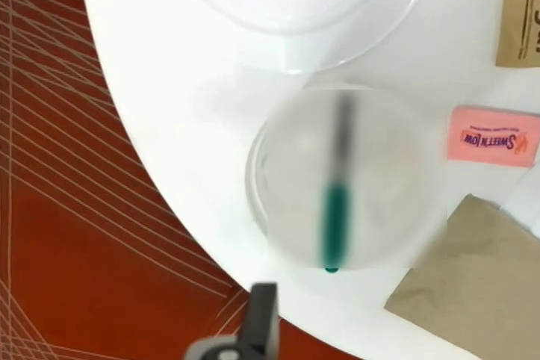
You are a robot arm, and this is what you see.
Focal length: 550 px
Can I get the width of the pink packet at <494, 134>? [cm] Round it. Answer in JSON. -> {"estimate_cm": 4}
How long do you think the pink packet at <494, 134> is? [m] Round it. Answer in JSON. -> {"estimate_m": 0.06}
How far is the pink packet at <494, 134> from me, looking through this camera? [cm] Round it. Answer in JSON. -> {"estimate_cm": 36}
